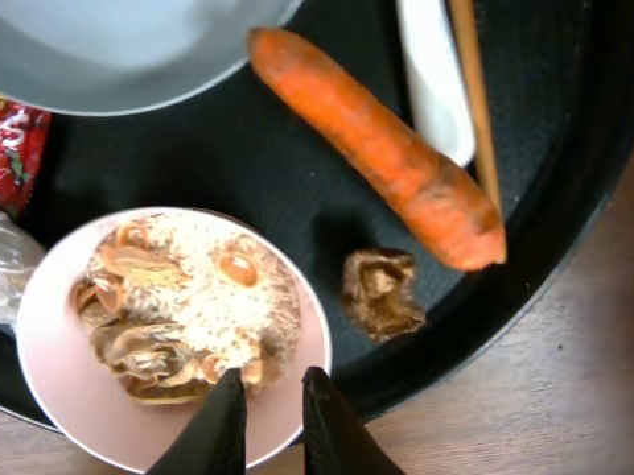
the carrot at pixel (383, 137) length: 4.9 in
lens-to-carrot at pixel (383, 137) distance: 6.1 in
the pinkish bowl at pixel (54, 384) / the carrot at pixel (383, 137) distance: 6.5 in
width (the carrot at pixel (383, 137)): 0.9 in
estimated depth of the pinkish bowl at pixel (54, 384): 7.0 in
